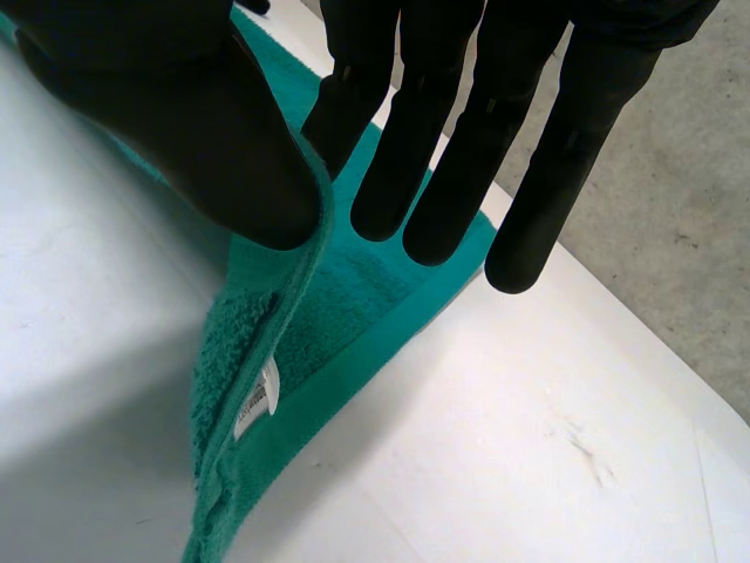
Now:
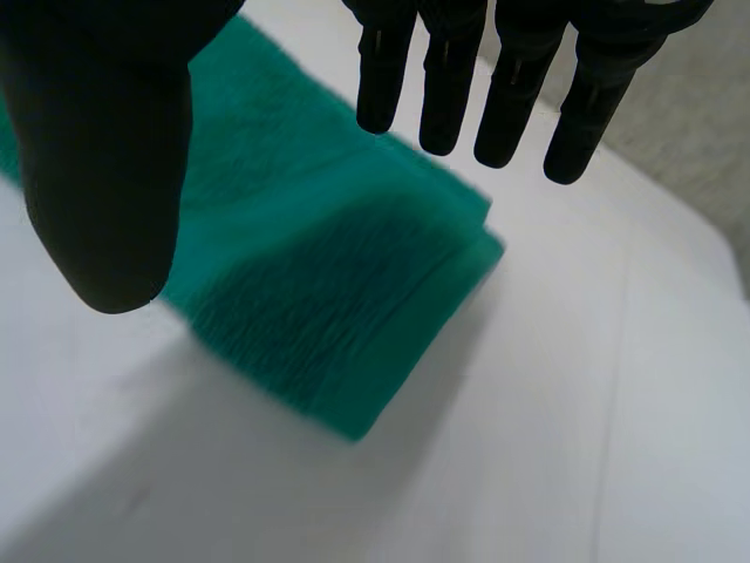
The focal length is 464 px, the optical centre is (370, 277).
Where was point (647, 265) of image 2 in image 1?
[713, 479]
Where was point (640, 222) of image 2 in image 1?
[694, 423]
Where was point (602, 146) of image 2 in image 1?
[645, 328]
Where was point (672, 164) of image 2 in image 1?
[708, 357]
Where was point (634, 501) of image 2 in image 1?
out of view
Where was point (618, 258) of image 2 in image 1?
[691, 471]
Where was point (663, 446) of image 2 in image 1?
out of view
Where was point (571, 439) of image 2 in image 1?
out of view
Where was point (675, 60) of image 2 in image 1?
[720, 270]
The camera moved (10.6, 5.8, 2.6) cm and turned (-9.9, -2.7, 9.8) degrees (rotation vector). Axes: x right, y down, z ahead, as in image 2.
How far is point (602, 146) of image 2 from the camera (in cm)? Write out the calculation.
Same point in image 1: (645, 328)
Lens distortion: small
Without the rotation = (645, 328) rotated by (9.9, 2.7, -9.8) degrees = (675, 197)
Shift in x = 675 - 602 = 73 px
Pixels from centre = 675 - 370 = 305 px
Depth = (focal length * move right - pixels from centre * move ahead) / shift = (464 * 10.6 - 305 * 2.6) / 73 = (4918.4 - 793) / 73 = 4125.4 / 73 = 56.5 cm
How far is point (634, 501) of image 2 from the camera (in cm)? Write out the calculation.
Same point in image 1: out of view, so can't triangulate
Estimated depth ~ 19.2 cm
